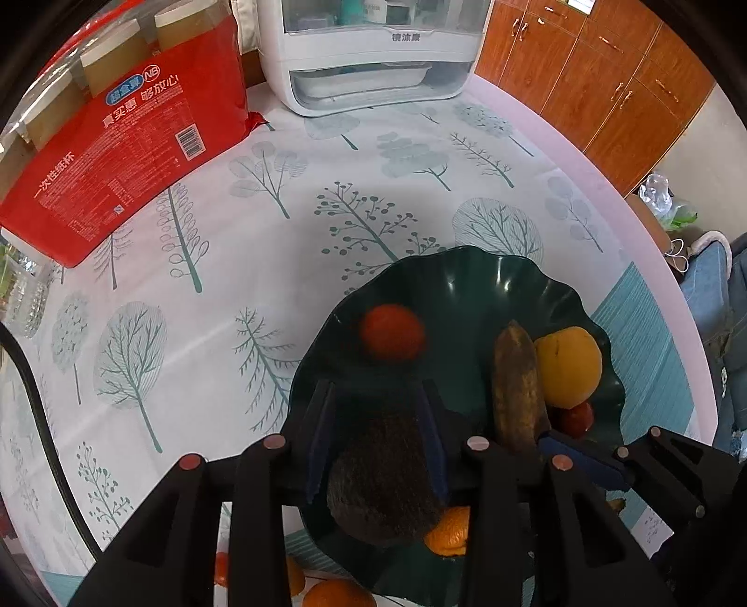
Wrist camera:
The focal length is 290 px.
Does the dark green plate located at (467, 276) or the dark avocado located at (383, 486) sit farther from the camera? That's the dark green plate.
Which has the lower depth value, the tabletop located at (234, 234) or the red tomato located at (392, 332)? The red tomato is the nearer one.
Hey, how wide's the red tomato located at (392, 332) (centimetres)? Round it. About 4 cm across.
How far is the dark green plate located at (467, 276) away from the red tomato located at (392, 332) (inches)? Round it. Roughly 3 in.
